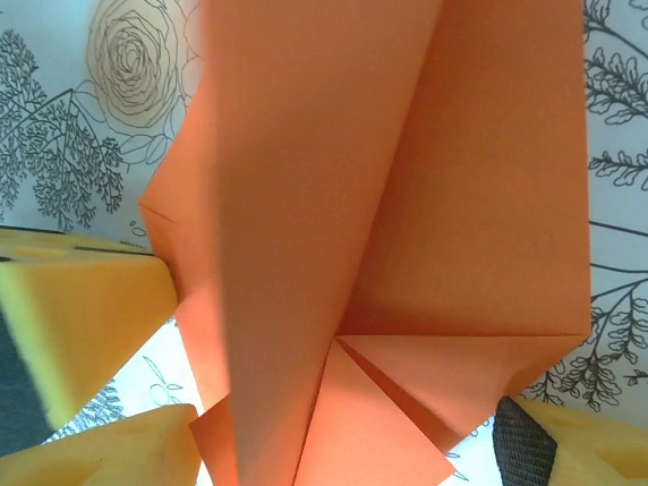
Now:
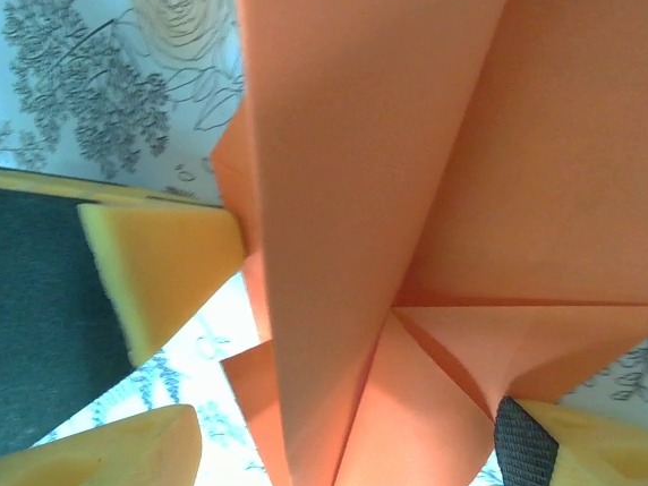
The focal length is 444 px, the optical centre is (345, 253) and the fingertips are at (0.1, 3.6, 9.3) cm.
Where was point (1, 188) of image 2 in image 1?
out of view
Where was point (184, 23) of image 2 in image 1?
[136, 94]
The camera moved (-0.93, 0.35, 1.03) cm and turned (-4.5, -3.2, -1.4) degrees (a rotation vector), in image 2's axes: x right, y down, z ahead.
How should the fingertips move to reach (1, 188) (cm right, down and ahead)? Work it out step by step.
Match in image 1: out of view, so can't triangulate
Depth ≈ 7.8 cm
Right of the camera = (x − centre x) × depth ÷ focal length = (1 − 345) × 7.8 ÷ 444 = -6.0 cm
Down from the camera = (y − centre y) × depth ÷ focal length = (188 − 253) × 7.8 ÷ 444 = -1.1 cm
From the fingertips = (right, down, depth) − fingertips = (-6.0, -1.1, 7.8) − (0.1, 3.6, 9.3) = (-6.1, -4.7, -1.5) cm
Between the fingers? no
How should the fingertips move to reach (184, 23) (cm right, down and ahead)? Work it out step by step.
Match in image 1: (136, 94)
Lens distortion: small
With the camera's turn undone = (136, 94) rotated by (4.5, 3.2, 1.4) degrees = (164, 53)
Shift in y = 53 − 23 = 30 px
Pixels from centre = 53 − 253 = -200 px
Depth = (focal length × move down − pixels from centre × move ahead) ÷ shift = (444 × 0.35 − (-200) × 1.03) ÷ 30 = (155.4 − (-206)) ÷ 30 = 361.4 ÷ 30 = 12.0 cm
Right of the camera = (x − centre x) × depth ÷ focal length = (184 − 345) × 12.0 ÷ 444 = -4.4 cm
Down from the camera = (y − centre y) × depth ÷ focal length = (23 − 253) × 12.0 ÷ 444 = -6.2 cm
From the fingertips = (right, down, depth) − fingertips = (-4.4, -6.2, 12.0) − (0.1, 3.6, 9.3) = (-4.5, -9.8, 2.7) cm
Between the fingers? no
